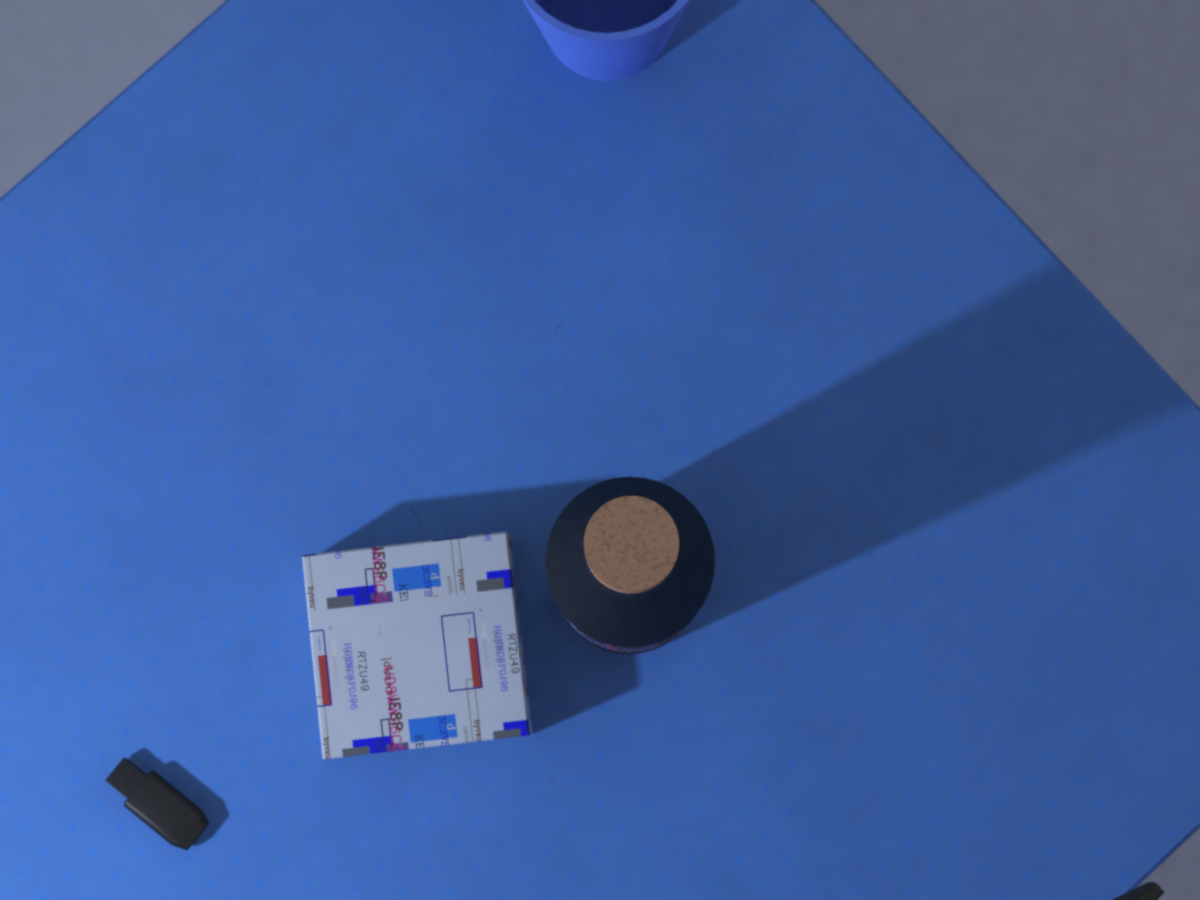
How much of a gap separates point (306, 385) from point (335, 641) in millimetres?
111

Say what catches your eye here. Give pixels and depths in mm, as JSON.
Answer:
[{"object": "box", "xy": [416, 645], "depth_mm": 943}, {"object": "USB stick", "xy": [159, 804], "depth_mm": 956}]

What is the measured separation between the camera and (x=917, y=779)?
0.96 metres

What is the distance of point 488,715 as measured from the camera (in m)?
0.94

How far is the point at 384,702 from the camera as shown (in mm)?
940

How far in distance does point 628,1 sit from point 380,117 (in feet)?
0.38

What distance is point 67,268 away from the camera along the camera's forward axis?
988 mm

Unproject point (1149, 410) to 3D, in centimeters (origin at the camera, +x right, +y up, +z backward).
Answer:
(22.7, 1.6, -97.7)

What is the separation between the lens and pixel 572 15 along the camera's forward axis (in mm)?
993

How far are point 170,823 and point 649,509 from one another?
0.31m

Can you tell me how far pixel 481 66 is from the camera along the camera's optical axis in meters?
0.99

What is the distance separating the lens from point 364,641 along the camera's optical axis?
94.3 cm

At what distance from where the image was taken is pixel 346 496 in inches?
38.45

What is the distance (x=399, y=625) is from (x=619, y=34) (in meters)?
0.25

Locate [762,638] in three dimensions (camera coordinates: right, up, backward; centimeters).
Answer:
(6.7, -7.7, -96.9)

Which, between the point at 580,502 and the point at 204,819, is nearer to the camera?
the point at 580,502

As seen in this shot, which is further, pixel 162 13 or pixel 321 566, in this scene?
pixel 162 13

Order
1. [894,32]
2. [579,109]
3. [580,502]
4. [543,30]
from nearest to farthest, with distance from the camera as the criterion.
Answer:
[580,502] < [543,30] < [579,109] < [894,32]
